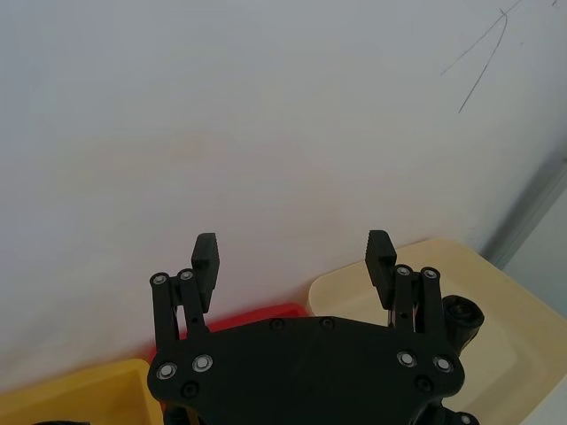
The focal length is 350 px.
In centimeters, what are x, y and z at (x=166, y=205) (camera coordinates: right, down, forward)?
(-8.9, -0.6, 26.7)

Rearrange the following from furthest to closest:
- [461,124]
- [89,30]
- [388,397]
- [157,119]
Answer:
1. [461,124]
2. [157,119]
3. [89,30]
4. [388,397]

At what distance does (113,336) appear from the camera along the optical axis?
0.986ft

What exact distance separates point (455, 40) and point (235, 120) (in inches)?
10.69

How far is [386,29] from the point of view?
0.308 metres

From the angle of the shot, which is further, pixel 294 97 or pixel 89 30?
pixel 294 97

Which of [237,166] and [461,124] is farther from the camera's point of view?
[461,124]

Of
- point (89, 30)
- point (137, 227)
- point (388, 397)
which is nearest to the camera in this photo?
point (388, 397)

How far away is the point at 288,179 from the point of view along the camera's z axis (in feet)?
1.096

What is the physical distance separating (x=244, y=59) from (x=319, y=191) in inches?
6.64

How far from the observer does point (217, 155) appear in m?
0.271

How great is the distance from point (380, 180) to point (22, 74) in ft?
1.190

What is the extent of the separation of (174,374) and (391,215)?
1.433 ft

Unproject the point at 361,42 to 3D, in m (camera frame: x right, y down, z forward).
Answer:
(0.067, -0.147, 0.298)

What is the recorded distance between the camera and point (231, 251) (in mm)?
338

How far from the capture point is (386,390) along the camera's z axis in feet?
0.327

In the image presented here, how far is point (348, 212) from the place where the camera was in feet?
1.414

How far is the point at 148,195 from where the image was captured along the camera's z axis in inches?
9.93

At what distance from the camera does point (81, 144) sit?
0.208 metres

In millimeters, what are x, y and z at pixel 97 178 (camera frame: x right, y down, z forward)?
(-119, -23, 224)

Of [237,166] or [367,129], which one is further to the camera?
[367,129]

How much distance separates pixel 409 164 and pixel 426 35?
0.159 meters
